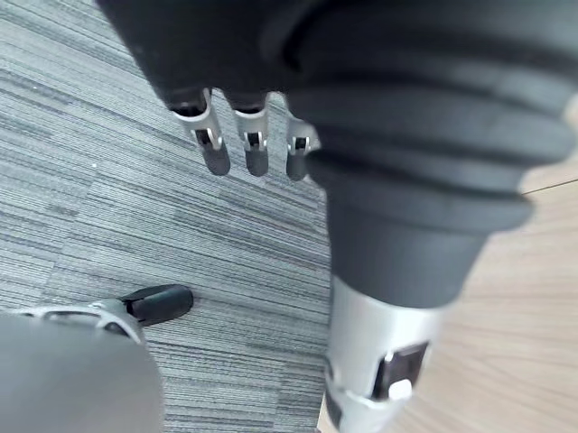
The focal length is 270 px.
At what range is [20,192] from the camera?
18.55 inches

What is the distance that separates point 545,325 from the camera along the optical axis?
0.329 meters

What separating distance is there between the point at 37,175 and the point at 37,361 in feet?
1.605

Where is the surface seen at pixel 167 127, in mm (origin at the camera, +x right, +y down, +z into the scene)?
(-279, -208, 593)

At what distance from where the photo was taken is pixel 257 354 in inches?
22.92

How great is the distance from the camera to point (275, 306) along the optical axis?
24.26 inches

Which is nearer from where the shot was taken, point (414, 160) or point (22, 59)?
point (414, 160)

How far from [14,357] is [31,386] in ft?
0.068

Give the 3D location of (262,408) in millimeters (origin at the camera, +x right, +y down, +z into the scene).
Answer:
(-70, 385, 566)

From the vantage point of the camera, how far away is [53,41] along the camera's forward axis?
1.761 feet

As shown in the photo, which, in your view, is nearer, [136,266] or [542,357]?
[542,357]

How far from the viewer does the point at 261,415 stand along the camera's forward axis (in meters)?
0.563

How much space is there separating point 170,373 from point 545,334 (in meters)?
0.589

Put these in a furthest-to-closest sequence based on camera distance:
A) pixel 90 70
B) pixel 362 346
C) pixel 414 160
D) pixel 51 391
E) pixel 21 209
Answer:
pixel 90 70, pixel 21 209, pixel 51 391, pixel 362 346, pixel 414 160

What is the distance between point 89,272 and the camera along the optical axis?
0.490m

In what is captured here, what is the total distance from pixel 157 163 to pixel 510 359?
0.688m

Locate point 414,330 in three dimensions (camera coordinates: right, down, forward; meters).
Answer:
(0.029, 0.026, 0.066)

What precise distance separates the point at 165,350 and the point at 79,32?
671 mm

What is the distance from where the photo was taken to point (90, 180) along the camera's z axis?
51.8cm

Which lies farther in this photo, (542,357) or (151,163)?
(151,163)

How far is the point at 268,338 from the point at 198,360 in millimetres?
147

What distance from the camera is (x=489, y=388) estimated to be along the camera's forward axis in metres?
0.387

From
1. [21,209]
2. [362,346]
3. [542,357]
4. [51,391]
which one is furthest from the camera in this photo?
[21,209]
